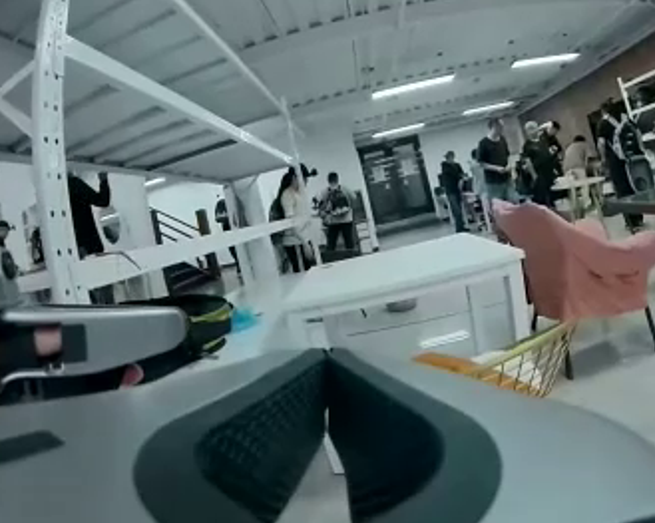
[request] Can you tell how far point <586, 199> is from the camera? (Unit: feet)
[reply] 10.5 ft
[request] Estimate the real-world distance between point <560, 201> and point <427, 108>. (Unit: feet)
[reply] 9.0 ft
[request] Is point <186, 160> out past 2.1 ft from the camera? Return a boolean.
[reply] true
